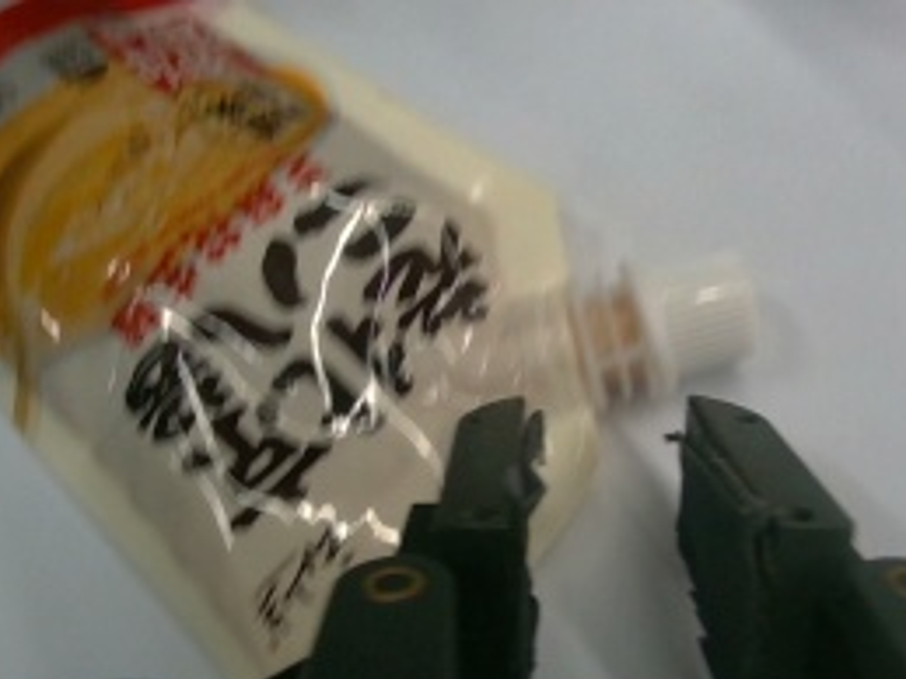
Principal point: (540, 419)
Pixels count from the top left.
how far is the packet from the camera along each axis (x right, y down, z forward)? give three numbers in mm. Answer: (-51, -24, 125)
